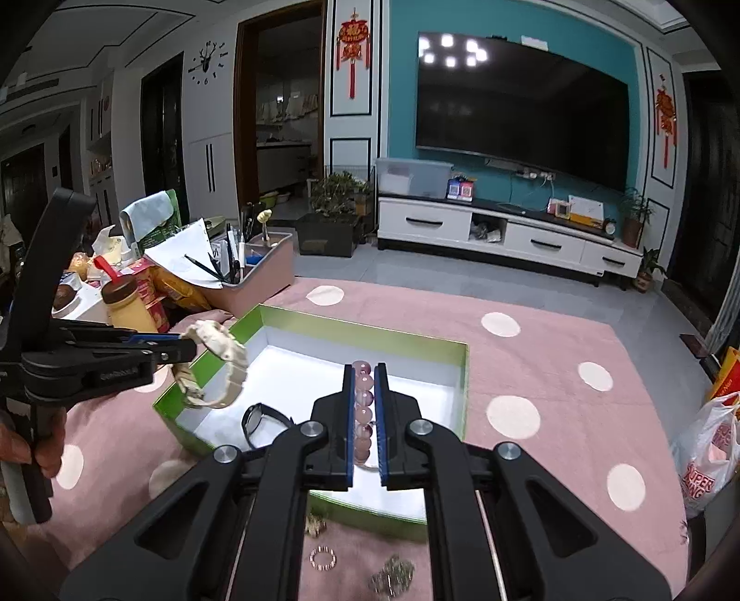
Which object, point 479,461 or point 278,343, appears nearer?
point 479,461

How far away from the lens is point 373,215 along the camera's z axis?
2008 millimetres

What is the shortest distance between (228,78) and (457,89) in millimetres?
2012

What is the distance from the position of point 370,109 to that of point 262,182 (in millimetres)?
1645

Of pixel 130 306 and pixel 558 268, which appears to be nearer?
pixel 130 306

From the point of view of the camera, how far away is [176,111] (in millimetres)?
2217

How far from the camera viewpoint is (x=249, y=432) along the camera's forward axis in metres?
0.266

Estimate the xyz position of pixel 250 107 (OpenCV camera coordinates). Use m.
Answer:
(-1.103, -1.843, 2.098)

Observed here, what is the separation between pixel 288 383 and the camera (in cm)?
34.6

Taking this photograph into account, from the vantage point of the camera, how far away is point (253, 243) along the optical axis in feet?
1.803

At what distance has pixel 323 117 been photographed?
1852mm

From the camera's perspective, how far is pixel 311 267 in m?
1.723

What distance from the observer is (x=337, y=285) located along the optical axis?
1.884ft

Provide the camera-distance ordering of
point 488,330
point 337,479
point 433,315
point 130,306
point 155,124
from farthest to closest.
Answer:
point 155,124 > point 433,315 > point 488,330 > point 130,306 > point 337,479

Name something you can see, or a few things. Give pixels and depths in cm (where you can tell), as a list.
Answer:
- pink bead bracelet (363, 407)
- small ring (322, 557)
- cream watch (222, 364)
- black watch (255, 419): 27.6 cm

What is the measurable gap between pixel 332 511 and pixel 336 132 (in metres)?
2.250

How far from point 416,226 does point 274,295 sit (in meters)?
1.438

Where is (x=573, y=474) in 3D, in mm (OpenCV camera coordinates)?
(232, 195, 209)
